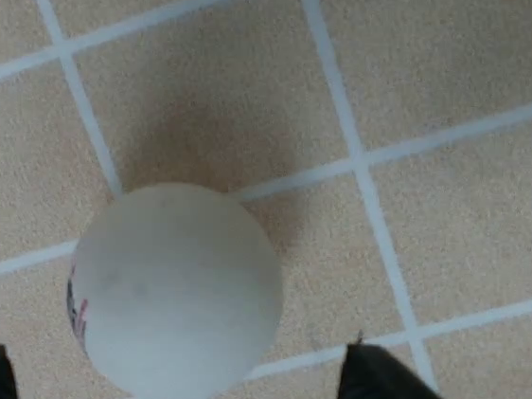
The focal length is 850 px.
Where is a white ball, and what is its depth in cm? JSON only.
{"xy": [175, 282], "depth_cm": 14.0}
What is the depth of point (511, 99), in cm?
15.8
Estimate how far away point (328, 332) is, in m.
0.178
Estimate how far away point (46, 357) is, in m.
0.190
